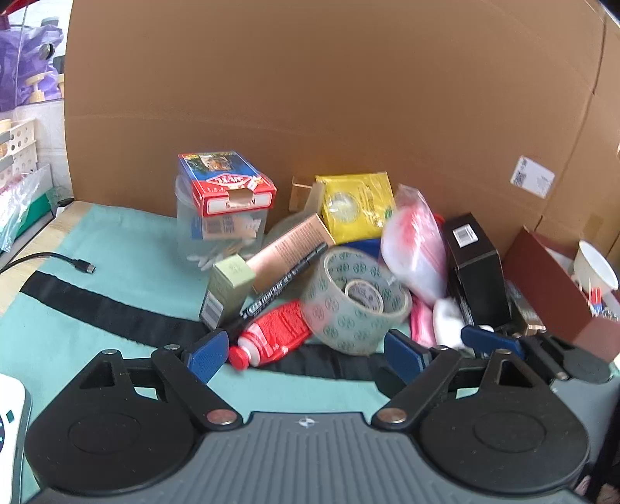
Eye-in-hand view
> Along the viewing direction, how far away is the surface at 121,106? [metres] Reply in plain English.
The surface at 121,106 is at a depth of 0.240 m.
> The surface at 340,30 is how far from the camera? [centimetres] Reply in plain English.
The distance between the lens and the surface at 340,30 is 20.5 cm.
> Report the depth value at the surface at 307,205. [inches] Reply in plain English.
The distance from the camera to the surface at 307,205 is 11.0 in.
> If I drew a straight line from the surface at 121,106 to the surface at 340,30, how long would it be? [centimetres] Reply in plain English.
The Euclidean distance from the surface at 121,106 to the surface at 340,30 measures 24.8 cm.
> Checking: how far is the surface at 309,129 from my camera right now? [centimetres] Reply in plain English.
Looking through the camera, the surface at 309,129 is about 27.0 cm away.
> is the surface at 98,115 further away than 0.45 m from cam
Nope.
